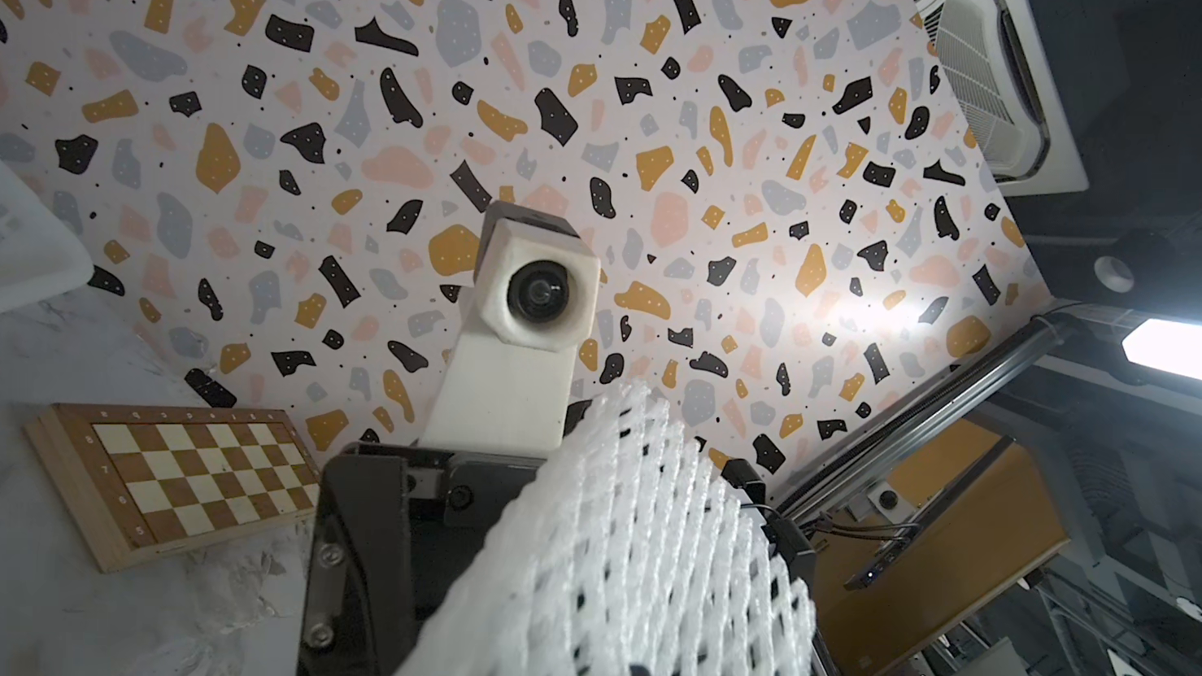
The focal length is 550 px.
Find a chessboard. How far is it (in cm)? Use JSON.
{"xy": [172, 478], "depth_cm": 44.4}
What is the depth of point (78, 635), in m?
0.35
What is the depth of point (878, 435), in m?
0.76
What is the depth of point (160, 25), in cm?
53.3
